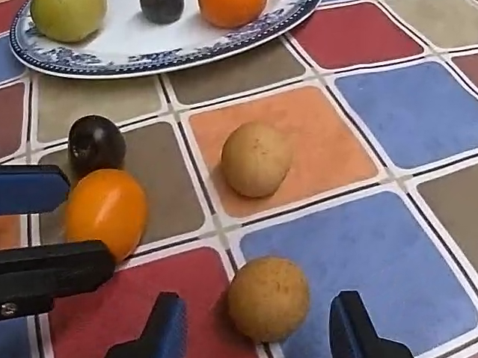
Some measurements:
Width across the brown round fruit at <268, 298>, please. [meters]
about 0.025 m
